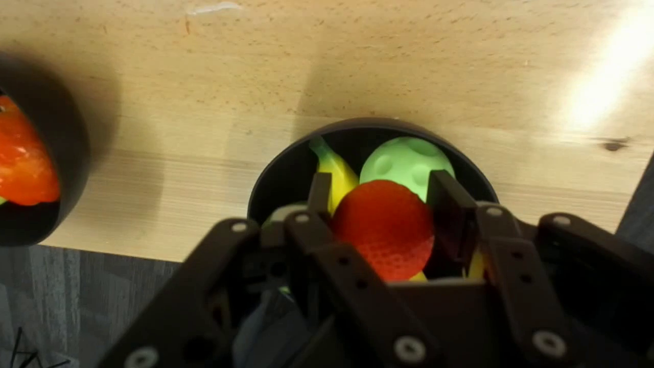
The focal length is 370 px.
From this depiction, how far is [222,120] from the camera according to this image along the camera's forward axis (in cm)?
30.9

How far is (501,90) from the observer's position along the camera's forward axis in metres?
0.261

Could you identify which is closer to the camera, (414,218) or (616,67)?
(414,218)

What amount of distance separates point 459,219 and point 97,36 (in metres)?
0.304

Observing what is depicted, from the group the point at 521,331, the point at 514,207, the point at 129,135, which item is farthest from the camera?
the point at 129,135

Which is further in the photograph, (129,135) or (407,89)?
(129,135)

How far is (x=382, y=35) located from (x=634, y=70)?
0.163 m

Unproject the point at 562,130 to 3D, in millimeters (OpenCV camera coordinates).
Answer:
(166, -40, 267)

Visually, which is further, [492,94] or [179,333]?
[492,94]

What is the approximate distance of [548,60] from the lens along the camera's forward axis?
0.247 meters

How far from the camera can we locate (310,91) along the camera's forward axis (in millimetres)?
284

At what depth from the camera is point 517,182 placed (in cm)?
29.1

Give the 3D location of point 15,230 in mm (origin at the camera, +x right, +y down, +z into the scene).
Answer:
(-270, 39, 324)

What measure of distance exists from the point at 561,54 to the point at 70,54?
1.193 feet

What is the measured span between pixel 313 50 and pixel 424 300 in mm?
222

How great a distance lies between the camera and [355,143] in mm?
286

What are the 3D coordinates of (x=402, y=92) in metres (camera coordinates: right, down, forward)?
(0.054, -0.068, 0.273)

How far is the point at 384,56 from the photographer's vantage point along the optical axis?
263 mm

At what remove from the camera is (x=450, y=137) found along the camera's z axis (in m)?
0.283

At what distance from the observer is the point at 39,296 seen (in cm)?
185.0

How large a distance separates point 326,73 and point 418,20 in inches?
2.83

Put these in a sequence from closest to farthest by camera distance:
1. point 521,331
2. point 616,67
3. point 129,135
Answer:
point 521,331
point 616,67
point 129,135

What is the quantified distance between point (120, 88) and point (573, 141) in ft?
1.158
